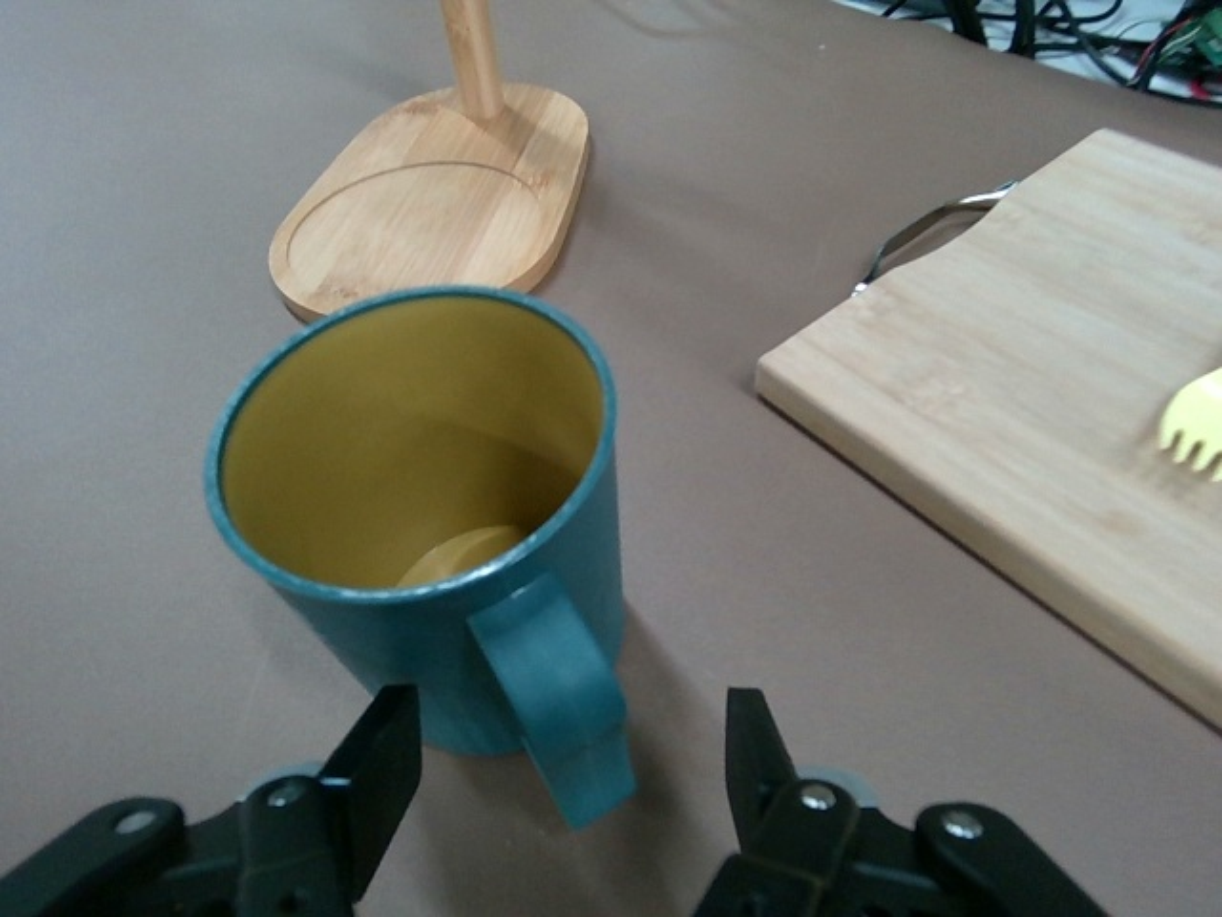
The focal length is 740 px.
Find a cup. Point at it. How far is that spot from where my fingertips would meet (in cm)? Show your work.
Where the fingertips would meet: at (570, 746), depth ≈ 16.4 cm
Cup: at (409, 472), depth ≈ 21.3 cm
Ahead = object depth − fingertip depth = 21.3 − 16.4 = 4.9 cm
Right of the fingertips ≈ -4.9 cm
Down from the fingertips ≈ -6.1 cm
Total distance = √(ahead² + right² + down²) = √(4.9² + (-4.9)² + (-6.1)²) = 9.2 cm
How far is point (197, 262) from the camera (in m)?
0.36
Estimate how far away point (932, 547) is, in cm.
23.4
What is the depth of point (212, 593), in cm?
23.9
